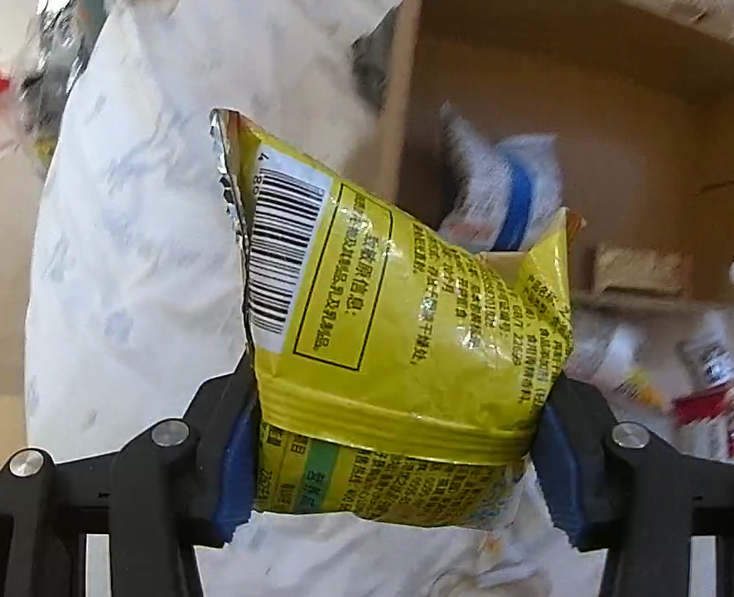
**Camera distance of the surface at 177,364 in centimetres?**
Around 28.8 centimeters

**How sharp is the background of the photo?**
Somewhat blurry.

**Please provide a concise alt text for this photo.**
A robotic or hand-held gripper holds a packaged item in front of a wooden shelf and a pale patterned fabric or plastic surface.

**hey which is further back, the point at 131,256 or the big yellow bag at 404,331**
The point at 131,256

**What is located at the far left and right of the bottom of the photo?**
Black gripper fingers with blue pads are located there.

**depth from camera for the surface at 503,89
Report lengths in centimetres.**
Around 33.8 centimeters

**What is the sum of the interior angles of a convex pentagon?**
The interior angles of a convex pentagon sum to 540 degrees.

